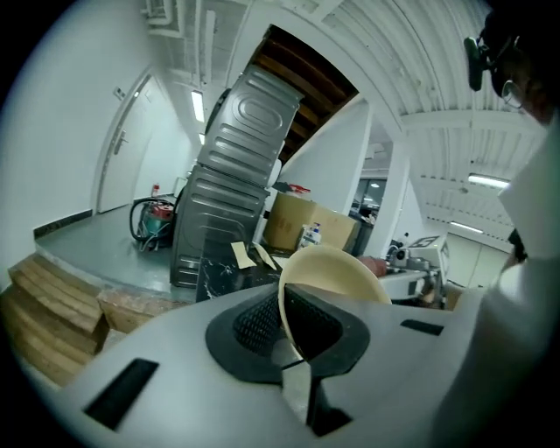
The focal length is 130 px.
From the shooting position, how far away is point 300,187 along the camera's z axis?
111.2cm

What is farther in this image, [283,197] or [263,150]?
[283,197]

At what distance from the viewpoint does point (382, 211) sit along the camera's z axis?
1638 mm

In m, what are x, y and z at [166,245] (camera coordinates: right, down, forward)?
(-1.221, 0.252, 1.145)

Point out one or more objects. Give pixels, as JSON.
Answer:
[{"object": "bowl", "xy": [337, 267]}]

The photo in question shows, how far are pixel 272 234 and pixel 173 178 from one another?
4.046 meters

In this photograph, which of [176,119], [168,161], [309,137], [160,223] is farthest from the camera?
[168,161]

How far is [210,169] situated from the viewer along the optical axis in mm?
702

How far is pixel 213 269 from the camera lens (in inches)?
12.39

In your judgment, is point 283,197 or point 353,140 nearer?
point 283,197

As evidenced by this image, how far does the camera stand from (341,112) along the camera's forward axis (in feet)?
4.961

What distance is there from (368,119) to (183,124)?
4042 millimetres

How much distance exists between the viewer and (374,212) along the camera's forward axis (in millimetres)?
5929

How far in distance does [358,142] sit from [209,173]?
1545mm

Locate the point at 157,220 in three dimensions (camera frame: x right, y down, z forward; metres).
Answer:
(-1.193, -0.018, 1.010)

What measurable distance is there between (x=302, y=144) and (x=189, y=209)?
77.49 inches

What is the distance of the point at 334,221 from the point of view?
0.924 meters

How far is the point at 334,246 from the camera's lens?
1.018 m
